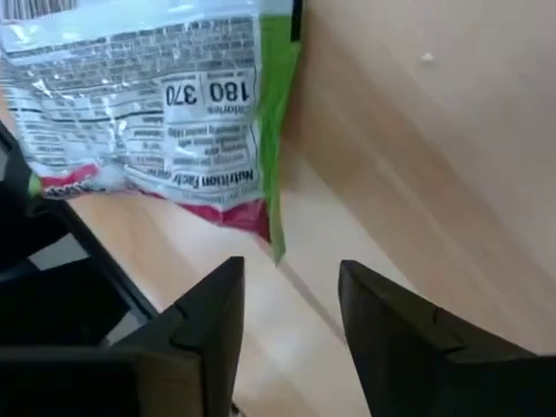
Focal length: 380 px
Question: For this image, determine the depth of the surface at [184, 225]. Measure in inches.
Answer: Estimated at 7.4 in.

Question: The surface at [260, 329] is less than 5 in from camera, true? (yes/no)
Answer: no

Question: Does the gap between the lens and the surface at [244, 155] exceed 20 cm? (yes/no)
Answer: no

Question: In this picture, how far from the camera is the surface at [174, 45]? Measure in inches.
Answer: 4.1 in.

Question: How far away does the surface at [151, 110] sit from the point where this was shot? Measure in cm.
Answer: Estimated at 11.5 cm.

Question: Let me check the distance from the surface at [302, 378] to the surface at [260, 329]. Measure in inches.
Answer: 1.3 in or so.

